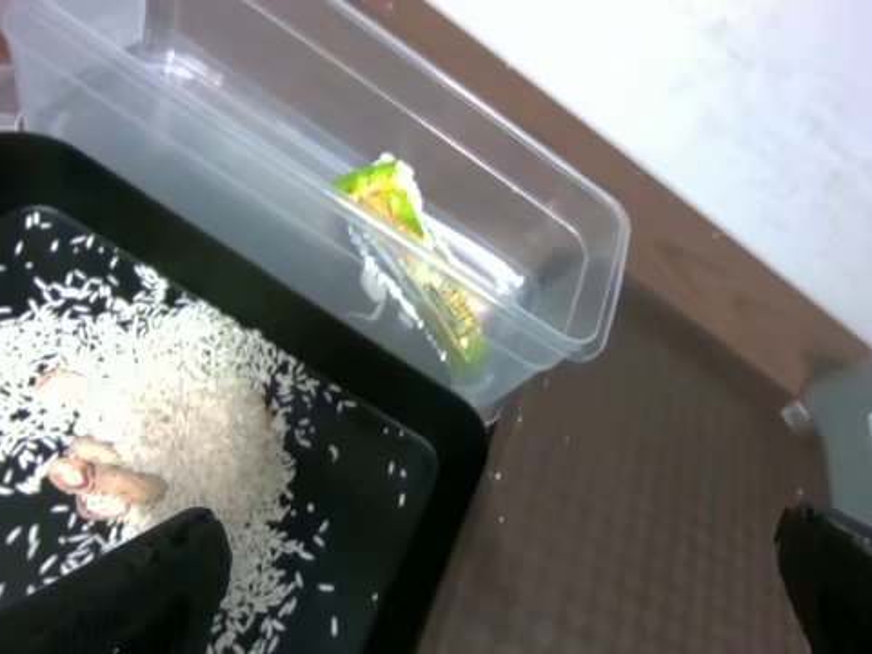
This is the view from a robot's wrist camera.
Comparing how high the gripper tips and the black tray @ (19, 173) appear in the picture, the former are lower.
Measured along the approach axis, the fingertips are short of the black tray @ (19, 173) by 208 millimetres.
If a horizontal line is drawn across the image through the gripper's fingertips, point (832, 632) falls below it.
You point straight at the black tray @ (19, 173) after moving 226 millimetres to the left and 17 millimetres up.
